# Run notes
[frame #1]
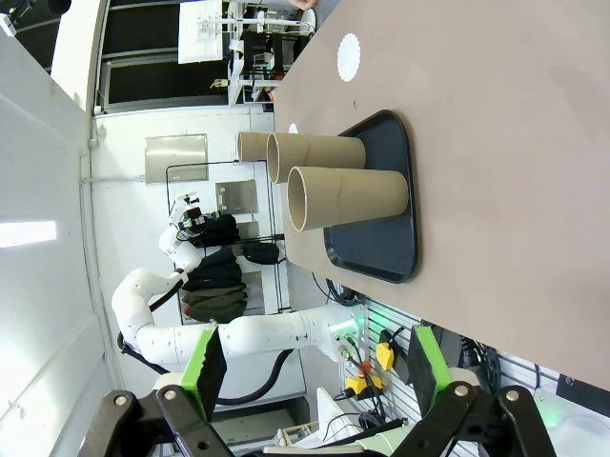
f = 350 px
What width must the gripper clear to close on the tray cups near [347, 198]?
7.3 centimeters wide.
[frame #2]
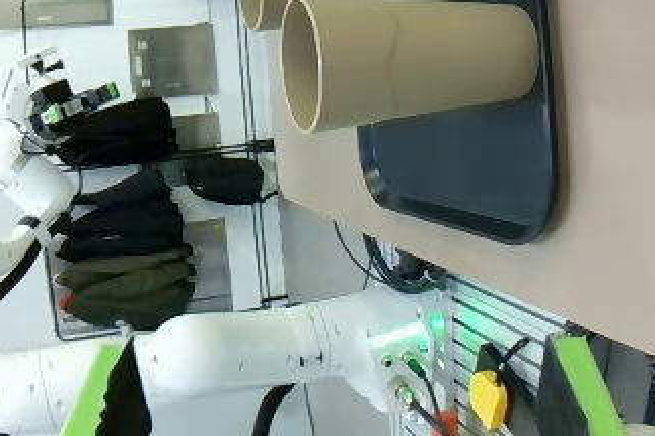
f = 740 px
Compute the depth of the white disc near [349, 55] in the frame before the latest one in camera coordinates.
Close to 58.8 centimeters.
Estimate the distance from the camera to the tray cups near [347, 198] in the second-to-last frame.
The tray cups near [347, 198] in the second-to-last frame sits about 44.0 centimeters away.
